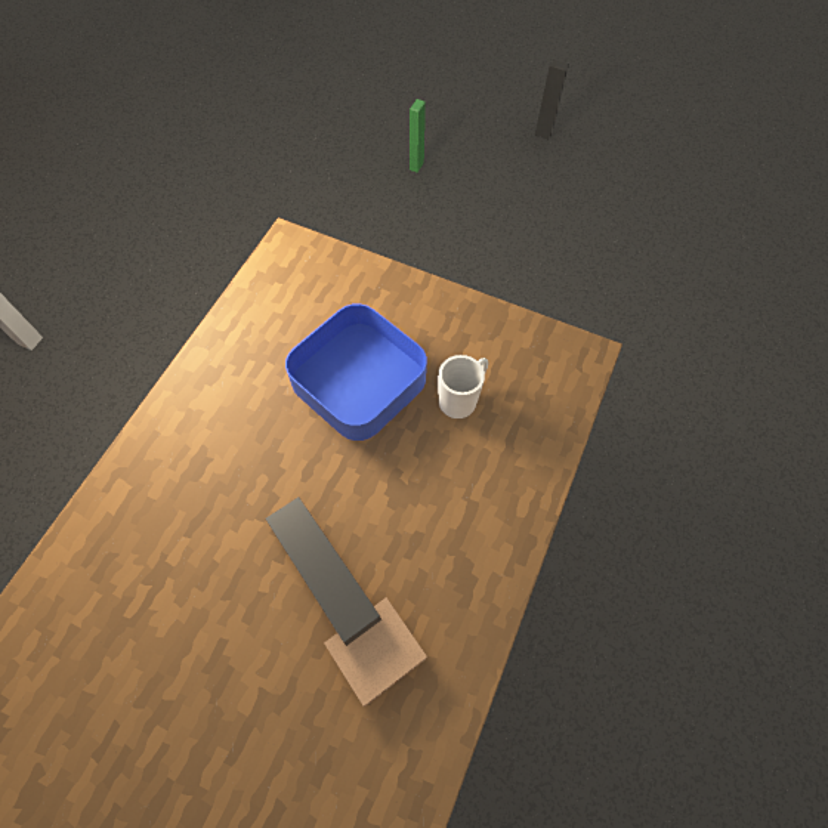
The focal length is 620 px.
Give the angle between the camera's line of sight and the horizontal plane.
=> about 64°
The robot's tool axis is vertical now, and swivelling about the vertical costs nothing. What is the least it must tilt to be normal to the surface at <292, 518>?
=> about 9°
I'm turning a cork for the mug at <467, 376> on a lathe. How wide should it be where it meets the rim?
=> about 2.7 in
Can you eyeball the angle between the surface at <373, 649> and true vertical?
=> about 90°
